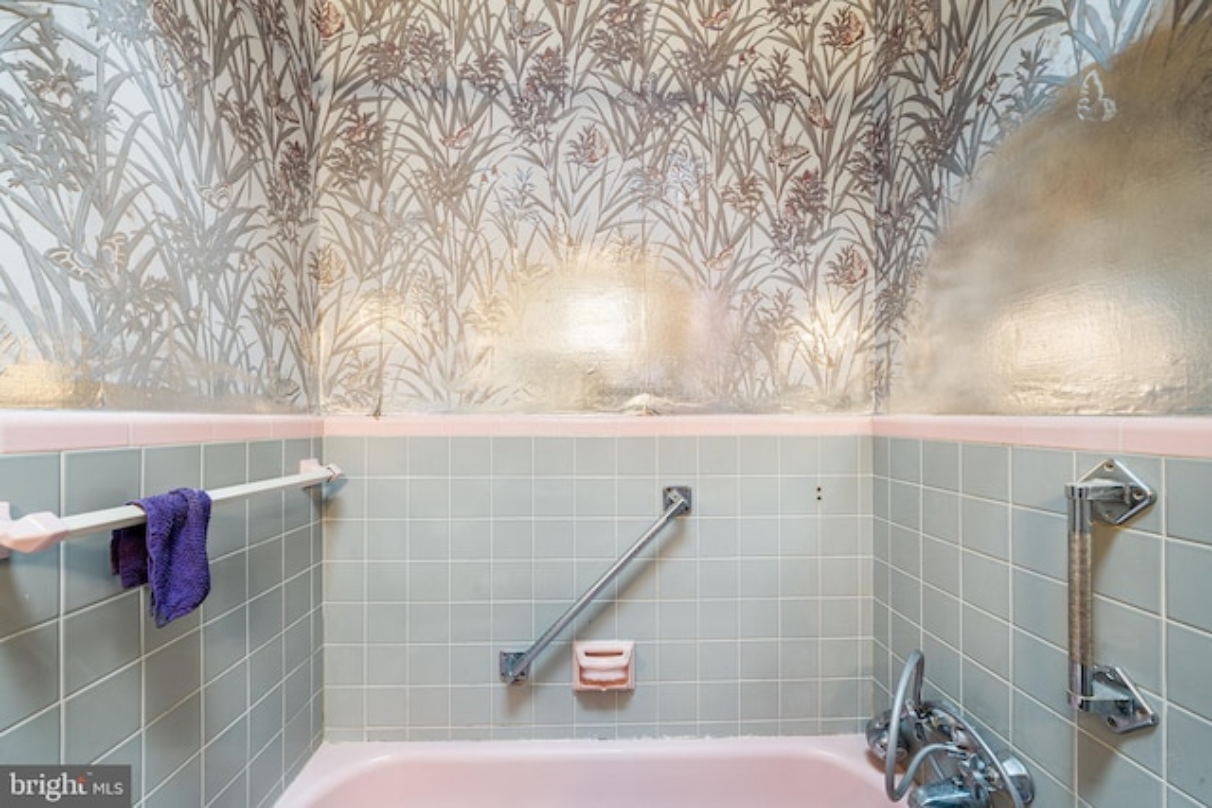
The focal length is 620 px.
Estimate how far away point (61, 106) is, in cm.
95.2
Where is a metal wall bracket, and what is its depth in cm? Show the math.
Location: (1084, 672)
Edges: (1099, 464), (1112, 729)
Span in the image = √((1112 - 1099)² + (729 - 464)²) = 265 px
Real span ≈ 42.3 cm
Distance = focal length × real span / span in the image = 620 × 42.3 / 265 = 99.0 cm
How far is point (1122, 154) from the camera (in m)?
1.017
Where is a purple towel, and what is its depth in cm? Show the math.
Location: (167, 551)
Edges: (160, 625), (173, 491)
Span in the image = √((173 - 160)² + (625 - 491)²) = 135 px
Real span ≈ 21.4 cm
Distance = focal length × real span / span in the image = 620 × 21.4 / 135 = 98.3 cm
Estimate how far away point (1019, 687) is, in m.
1.177
